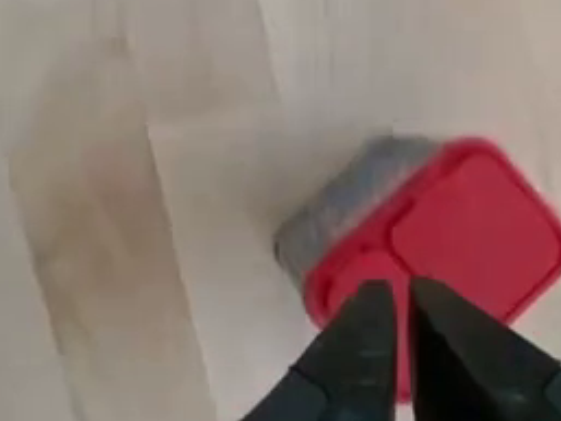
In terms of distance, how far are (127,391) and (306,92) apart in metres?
0.12

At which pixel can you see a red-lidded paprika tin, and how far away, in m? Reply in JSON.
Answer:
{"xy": [437, 241], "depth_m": 0.178}

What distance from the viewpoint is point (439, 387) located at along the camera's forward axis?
0.281 ft

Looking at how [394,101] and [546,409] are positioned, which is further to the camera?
[394,101]

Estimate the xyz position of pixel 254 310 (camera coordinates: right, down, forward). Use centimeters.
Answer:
(-0.9, 3.6, 25.7)

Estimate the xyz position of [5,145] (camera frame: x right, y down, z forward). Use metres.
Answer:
(-0.091, -0.022, 0.242)

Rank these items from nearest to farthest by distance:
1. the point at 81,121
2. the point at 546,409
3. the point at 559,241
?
the point at 546,409
the point at 559,241
the point at 81,121

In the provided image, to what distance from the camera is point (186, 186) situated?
0.25 m

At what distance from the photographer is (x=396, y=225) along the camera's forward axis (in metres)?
0.18

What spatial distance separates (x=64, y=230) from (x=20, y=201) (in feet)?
0.06

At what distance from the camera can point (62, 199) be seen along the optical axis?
24.6cm

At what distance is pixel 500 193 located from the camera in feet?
0.59

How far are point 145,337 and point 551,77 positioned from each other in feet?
0.58

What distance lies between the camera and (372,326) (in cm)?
8.8

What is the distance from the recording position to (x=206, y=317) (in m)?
0.26

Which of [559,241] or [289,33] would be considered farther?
[289,33]

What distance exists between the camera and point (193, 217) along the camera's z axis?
25.2cm

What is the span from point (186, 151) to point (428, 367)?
17.1 centimetres
